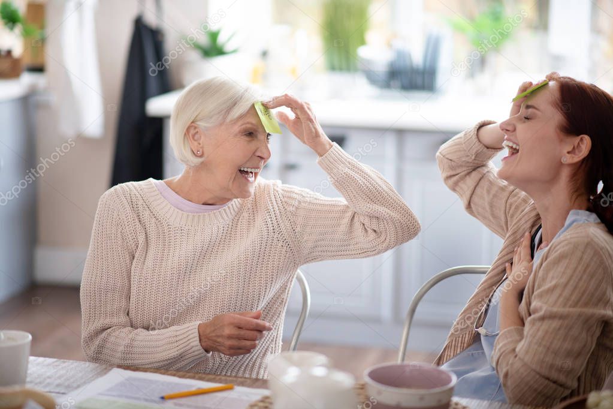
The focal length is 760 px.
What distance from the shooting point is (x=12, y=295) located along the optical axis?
362 centimetres

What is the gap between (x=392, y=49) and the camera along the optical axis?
362 cm

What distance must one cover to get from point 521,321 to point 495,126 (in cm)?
55

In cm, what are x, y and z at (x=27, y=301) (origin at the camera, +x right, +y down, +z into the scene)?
(-132, 46, 359)

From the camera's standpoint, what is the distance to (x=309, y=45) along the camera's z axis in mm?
3797

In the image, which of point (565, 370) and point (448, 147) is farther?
point (448, 147)

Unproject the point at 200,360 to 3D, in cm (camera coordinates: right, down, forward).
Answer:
(-22, 33, 160)

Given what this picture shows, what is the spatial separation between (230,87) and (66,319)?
6.76ft

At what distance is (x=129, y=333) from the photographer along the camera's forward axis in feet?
5.19

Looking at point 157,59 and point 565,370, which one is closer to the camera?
point 565,370

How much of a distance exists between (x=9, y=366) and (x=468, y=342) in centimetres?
95

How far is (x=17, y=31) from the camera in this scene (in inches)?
147

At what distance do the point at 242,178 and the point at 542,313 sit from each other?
723 mm

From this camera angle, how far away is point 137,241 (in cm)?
168

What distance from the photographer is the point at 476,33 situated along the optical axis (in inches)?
142

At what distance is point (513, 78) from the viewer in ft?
11.6

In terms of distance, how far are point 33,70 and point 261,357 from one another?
2653 mm

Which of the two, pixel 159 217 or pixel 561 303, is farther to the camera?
pixel 159 217

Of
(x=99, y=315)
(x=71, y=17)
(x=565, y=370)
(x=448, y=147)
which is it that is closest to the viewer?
(x=565, y=370)

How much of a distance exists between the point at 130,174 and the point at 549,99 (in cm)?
228

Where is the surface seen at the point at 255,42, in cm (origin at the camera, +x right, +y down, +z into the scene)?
(-25, -81, 381)

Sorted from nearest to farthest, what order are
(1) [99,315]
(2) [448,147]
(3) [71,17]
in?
(1) [99,315] → (2) [448,147] → (3) [71,17]

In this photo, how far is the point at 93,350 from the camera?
159 cm
